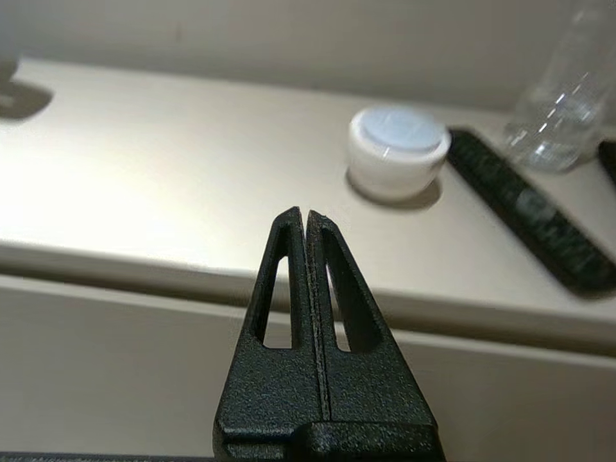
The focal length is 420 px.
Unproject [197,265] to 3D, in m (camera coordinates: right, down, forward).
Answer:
(-0.076, 0.024, 0.281)

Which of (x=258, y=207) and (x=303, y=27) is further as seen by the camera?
(x=303, y=27)

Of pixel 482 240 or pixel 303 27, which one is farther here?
pixel 303 27

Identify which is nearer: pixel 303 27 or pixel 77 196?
pixel 77 196

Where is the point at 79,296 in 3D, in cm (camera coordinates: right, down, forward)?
(-17.0, 4.8, 29.3)

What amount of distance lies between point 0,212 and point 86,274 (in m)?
0.084

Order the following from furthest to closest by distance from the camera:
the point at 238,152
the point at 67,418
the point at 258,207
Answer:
1. the point at 67,418
2. the point at 238,152
3. the point at 258,207

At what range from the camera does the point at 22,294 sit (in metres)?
0.294

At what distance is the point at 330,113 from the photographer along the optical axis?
0.448 metres

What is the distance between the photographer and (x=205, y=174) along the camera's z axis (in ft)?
1.170

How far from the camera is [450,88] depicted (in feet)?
1.634

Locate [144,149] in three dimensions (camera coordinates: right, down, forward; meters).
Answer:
(-0.151, -0.075, 0.372)

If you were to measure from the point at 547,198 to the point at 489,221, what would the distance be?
0.052 metres

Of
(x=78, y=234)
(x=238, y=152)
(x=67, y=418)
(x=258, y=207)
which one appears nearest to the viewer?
(x=78, y=234)

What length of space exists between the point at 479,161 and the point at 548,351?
0.554 feet

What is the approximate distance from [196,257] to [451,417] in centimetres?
27.1

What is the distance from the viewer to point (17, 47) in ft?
1.608

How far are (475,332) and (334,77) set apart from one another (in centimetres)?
32.7

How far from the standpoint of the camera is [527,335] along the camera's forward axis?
31.7 centimetres

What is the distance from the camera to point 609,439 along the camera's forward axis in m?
0.395

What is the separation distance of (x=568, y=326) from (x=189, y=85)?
0.423 m

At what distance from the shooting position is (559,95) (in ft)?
1.270

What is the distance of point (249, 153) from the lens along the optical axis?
1.264 ft
